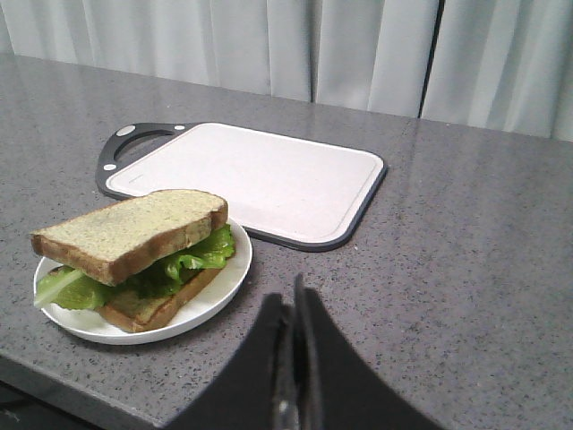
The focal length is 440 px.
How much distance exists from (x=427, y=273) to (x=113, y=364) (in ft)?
0.916

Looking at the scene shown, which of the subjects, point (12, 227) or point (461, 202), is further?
point (461, 202)

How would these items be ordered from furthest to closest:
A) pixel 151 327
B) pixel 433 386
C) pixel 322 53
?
1. pixel 322 53
2. pixel 151 327
3. pixel 433 386

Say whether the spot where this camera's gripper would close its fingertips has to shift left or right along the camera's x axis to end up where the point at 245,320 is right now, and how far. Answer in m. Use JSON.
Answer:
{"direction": "left", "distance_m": 0.034}

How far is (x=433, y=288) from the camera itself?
1.306ft

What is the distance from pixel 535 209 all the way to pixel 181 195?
40.2cm

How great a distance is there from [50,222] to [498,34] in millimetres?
658

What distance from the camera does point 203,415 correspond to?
0.064m

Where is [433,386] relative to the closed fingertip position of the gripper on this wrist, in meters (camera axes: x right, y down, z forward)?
(0.102, 0.096, 0.196)

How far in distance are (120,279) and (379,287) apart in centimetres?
22.0

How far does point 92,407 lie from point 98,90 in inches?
27.51

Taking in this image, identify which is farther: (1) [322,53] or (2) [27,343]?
(1) [322,53]

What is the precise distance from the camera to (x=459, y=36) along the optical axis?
2.226 ft

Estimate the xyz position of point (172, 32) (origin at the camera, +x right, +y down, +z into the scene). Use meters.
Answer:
(-0.220, -0.339, 0.875)

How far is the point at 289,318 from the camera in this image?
0.319 ft

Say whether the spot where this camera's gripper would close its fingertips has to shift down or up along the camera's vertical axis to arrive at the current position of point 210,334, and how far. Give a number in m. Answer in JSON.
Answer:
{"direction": "down", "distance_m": 0.070}

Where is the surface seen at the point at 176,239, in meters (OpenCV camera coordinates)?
(-0.084, 0.028, 0.348)

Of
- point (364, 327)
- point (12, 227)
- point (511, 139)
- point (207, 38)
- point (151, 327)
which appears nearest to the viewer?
point (151, 327)

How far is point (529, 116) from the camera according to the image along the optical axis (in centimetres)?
69.5

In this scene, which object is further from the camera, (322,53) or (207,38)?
(207,38)

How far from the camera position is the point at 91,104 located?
0.792 m

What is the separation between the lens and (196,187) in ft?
1.754

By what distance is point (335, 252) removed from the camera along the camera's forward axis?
441mm

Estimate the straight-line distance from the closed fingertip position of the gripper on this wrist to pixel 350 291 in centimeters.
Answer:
28.6

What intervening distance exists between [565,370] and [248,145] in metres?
0.456

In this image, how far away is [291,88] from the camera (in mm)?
828

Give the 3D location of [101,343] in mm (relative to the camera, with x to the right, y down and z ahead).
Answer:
(-140, 106, 340)
